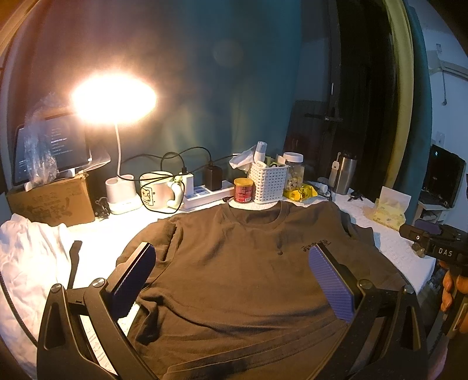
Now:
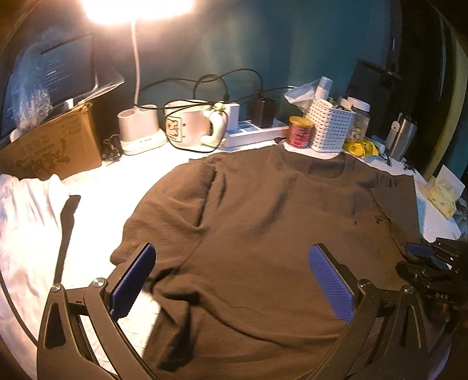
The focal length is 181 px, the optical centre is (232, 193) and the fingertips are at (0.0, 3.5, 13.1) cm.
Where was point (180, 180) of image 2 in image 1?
[152, 233]
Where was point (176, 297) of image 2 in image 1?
[149, 299]
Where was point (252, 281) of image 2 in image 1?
[197, 291]
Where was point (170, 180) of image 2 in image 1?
[146, 233]
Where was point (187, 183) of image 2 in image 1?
[157, 235]
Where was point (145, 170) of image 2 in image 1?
[127, 226]
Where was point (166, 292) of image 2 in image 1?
[144, 296]
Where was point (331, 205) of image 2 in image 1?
[259, 243]
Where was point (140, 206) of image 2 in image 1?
[126, 249]
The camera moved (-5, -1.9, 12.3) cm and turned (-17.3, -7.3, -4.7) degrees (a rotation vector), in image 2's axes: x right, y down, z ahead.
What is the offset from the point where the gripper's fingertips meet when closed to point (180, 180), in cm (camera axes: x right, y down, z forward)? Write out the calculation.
In image 1: (152, 233)
Lens distortion: small
With the camera's turn undone = (152, 233) rotated by (17.3, 7.3, 4.7) degrees = (179, 172)
Disparity in y = 172 - 180 = -8 px, too small to triangulate
Depth ≈ 23.8 cm
Right of the camera ≈ -7.1 cm
Down from the camera ≈ -1.8 cm
Offset = (right, down, depth) - fingertips = (-7.1, -1.8, 23.8) - (0.0, 3.5, 13.1) = (-7.1, -5.3, 10.7) cm
Between the fingers? no
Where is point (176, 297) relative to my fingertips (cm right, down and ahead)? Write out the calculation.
In image 1: (149, 299)
Lens distortion: too large to triangulate
Depth ≈ 13.9 cm
Right of the camera ≈ -5.1 cm
Down from the camera ≈ 9.5 cm
Offset = (right, down, depth) - fingertips = (-5.1, 9.5, 13.9) - (0.0, 3.5, 13.1) = (-5.1, 6.0, 0.8) cm
Between the fingers? no
